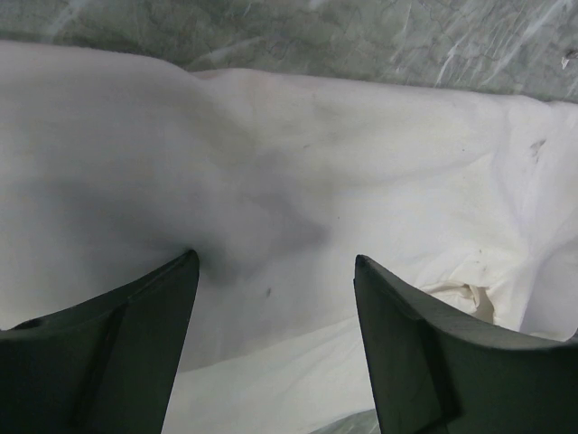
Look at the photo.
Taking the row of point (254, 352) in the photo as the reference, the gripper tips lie above it.
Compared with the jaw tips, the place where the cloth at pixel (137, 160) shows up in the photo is higher.
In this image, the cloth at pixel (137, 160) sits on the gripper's left.
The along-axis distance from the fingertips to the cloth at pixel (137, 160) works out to 12 mm.
